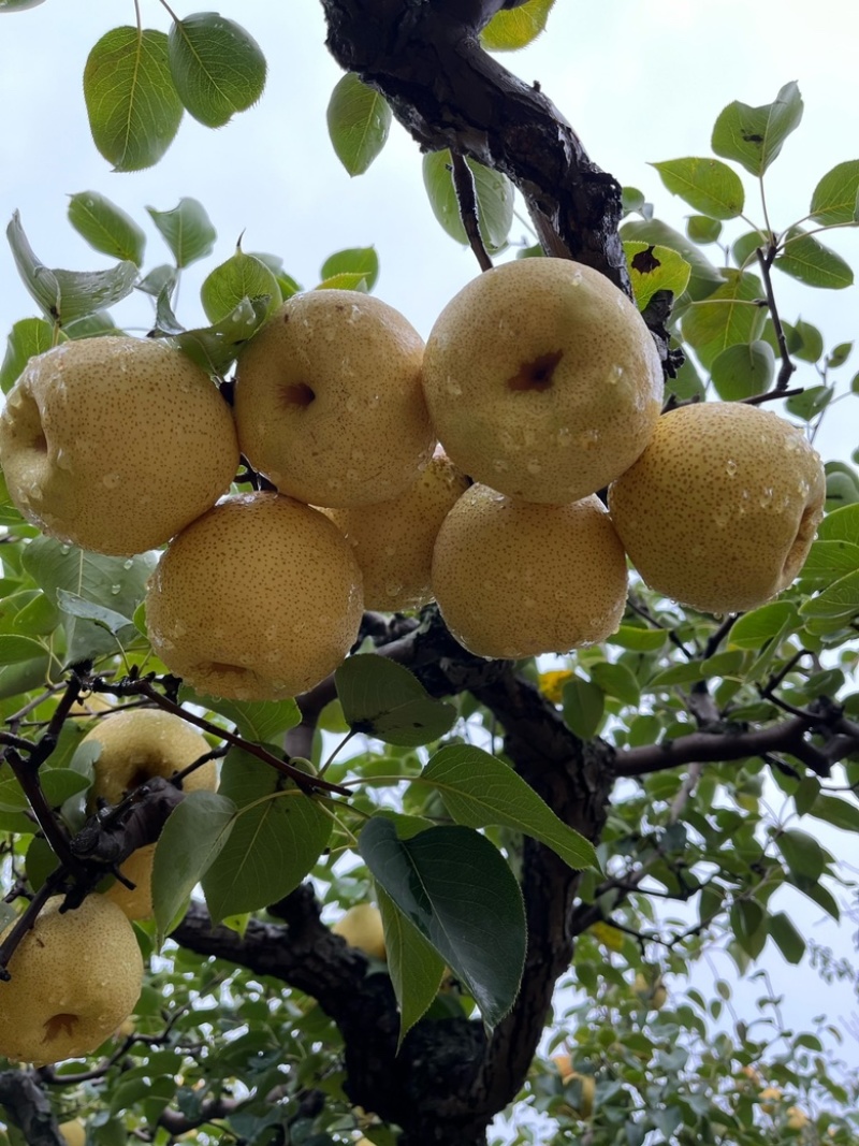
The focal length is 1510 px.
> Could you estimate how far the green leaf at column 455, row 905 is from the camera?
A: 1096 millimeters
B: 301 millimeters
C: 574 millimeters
C: 574 millimeters
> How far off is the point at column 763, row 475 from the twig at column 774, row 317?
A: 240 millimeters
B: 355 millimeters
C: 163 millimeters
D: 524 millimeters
A: 240 millimeters
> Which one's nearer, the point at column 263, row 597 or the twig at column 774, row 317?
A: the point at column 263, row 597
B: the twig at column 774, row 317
A: the point at column 263, row 597
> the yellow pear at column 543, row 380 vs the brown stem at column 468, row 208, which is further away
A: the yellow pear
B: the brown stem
B: the brown stem
